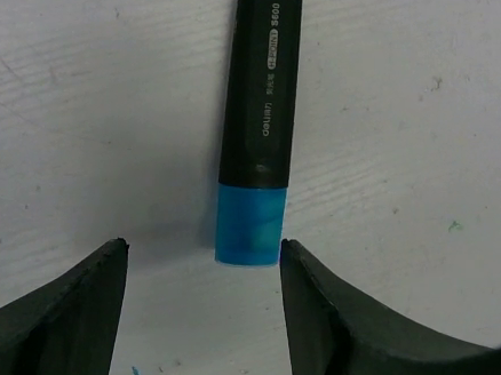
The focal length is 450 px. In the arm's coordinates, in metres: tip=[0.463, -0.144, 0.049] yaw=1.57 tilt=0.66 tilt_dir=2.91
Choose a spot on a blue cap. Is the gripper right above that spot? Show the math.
Blue cap: at (248, 213)
Where the gripper would land: (199, 216)
Offset right in the picture ≈ 0.018 m
Offset up in the picture ≈ 0.004 m
Picture right, in the arm's axes = (cos(yaw), sin(yaw)) = (cos(1.57), sin(1.57)) = (0.001, 1.000)
Picture up, in the arm's axes = (-sin(yaw), cos(yaw)) = (-1.000, 0.001)
Move = offset right · picture right + offset up · picture up = 0.018 · (0.001, 1.000) + 0.004 · (-1.000, 0.001) = (-0.004, 0.018) m
New position = tip + move = (0.463, -0.144) + (-0.004, 0.018) = (0.459, -0.126) m
Length of the move = √((-0.004)² + 0.018²) = 0.018 m
Lined up (within 0.02 m)? 0.018 < 0.02, so yes
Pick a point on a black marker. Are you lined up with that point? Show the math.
Black marker: at (264, 60)
Where the gripper would land: (199, 216)
Offset right in the picture ≈ 0.023 m
Offset up in the picture ≈ 0.061 m
Picture right, in the arm's axes = (cos(yaw), sin(yaw)) = (cos(1.57), sin(1.57)) = (0.001, 1.000)
Picture up, in the arm's axes = (-sin(yaw), cos(yaw)) = (-1.000, 0.001)
Move = offset right · picture right + offset up · picture up = 0.023 · (0.001, 1.000) + 0.061 · (-1.000, 0.001) = (-0.061, 0.023) m
New position = tip + move = (0.463, -0.144) + (-0.061, 0.023) = (0.402, -0.121) m
Length of the move = √((-0.061)² + 0.023²) = 0.065 m
Lined up (within 0.02 m)? 0.065 ≥ 0.02, so no
